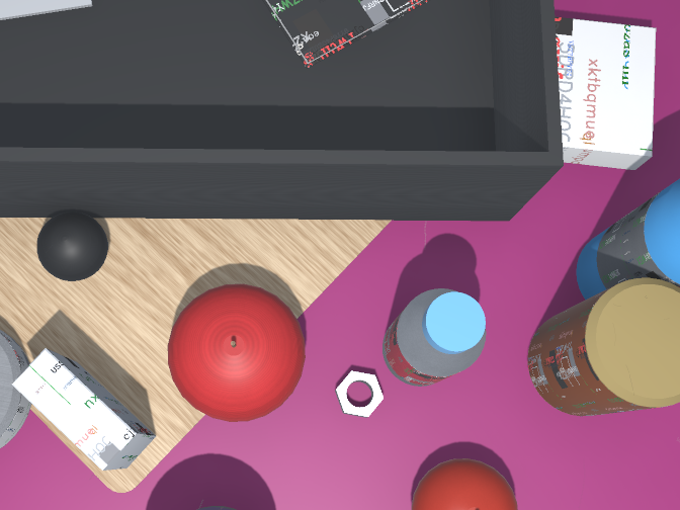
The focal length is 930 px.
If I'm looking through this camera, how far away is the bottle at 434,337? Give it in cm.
46.7
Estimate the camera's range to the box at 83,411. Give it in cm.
49.1
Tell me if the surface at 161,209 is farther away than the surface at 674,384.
Yes.
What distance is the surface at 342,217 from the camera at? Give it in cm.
59.9
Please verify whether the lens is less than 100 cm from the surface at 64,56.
Yes.
